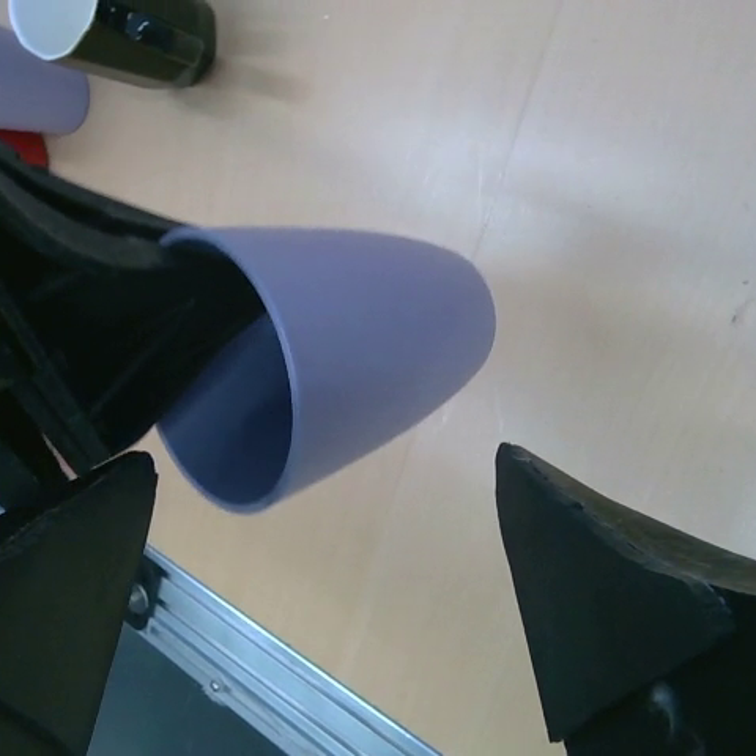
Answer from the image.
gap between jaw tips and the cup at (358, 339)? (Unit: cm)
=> 3.2
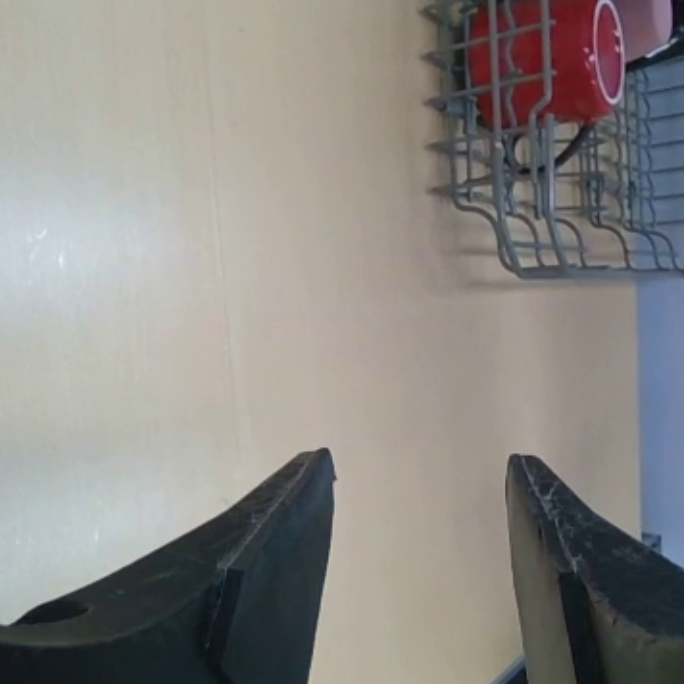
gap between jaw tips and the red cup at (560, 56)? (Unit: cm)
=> 41.8
